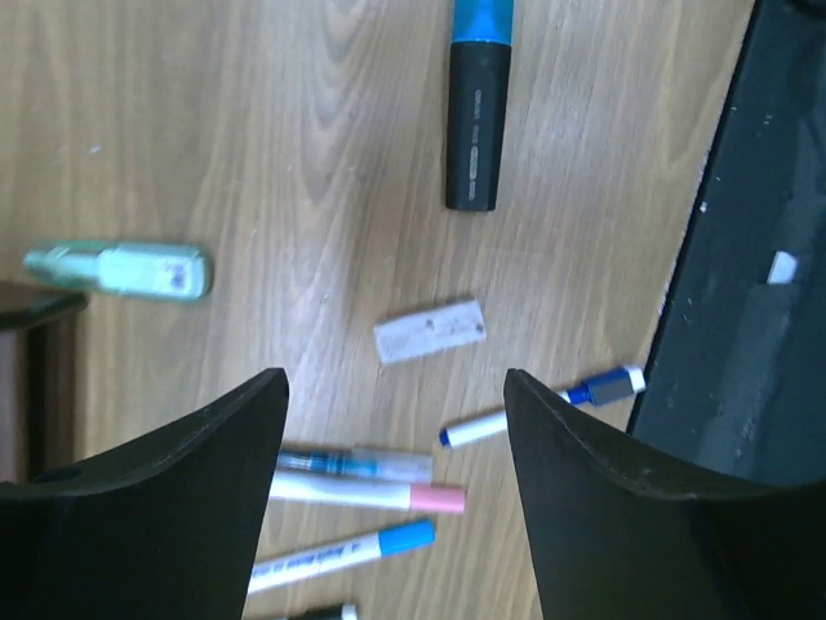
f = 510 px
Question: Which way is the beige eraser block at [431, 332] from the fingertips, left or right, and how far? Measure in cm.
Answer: right 1.4 centimetres

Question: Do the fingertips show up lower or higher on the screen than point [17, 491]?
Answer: higher

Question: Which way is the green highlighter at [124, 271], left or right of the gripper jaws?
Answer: left

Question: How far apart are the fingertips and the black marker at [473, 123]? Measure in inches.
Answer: 5.3 inches

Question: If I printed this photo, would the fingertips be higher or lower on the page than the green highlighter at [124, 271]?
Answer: lower

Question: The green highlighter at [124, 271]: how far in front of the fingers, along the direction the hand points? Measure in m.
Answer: 0.087 metres

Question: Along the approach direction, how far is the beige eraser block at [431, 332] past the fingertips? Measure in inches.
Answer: 2.9 inches

